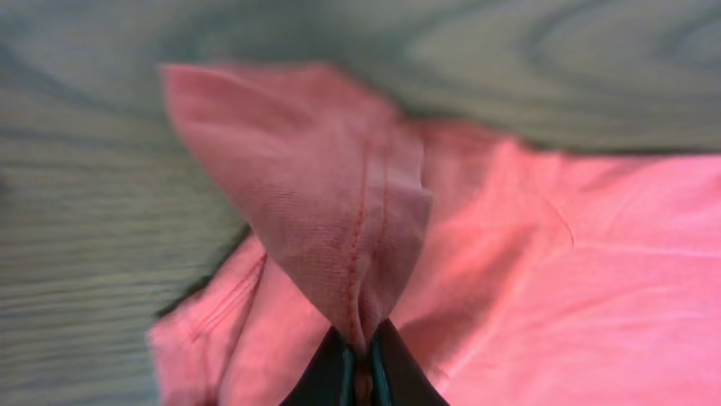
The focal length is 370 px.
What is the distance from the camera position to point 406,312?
0.641 feet

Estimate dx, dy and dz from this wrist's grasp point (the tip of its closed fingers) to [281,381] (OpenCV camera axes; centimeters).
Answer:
(-4.0, 5.4, 8.4)

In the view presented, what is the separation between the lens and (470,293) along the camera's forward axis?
0.20 m

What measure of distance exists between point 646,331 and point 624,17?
0.20 m

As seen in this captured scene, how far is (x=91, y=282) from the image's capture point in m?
0.17

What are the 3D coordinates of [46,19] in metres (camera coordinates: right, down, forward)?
(-0.152, -0.088, 0.175)

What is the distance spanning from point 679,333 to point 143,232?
32.1cm

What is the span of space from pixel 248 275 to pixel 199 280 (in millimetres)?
24

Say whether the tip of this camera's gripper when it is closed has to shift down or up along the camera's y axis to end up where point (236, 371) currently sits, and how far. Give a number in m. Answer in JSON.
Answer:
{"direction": "down", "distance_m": 0.047}

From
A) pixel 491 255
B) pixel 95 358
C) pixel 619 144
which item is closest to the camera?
pixel 95 358

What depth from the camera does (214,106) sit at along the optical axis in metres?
0.18

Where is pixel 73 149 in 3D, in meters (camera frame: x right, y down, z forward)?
(-0.138, -0.026, 0.173)

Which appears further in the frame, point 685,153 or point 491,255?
point 685,153

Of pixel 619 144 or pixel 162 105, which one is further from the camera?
pixel 619 144

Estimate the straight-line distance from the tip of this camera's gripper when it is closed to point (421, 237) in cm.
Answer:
10.7

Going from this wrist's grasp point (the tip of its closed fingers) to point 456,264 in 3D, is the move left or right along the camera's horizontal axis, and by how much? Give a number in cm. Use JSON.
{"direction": "right", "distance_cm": 5.3}

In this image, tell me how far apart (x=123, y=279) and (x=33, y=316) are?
0.131 ft

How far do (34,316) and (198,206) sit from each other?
86 millimetres

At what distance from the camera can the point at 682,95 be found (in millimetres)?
244

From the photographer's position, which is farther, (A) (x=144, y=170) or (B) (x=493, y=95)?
(B) (x=493, y=95)

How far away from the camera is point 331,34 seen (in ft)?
0.66

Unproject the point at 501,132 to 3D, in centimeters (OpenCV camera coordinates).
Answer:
(8.2, -4.2, 21.6)

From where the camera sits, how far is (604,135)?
230mm

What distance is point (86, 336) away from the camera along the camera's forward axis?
0.17 meters

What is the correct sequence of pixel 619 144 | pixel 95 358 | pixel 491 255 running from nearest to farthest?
pixel 95 358 < pixel 491 255 < pixel 619 144

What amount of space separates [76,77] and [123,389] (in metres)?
0.15

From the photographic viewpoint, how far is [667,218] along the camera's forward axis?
231mm
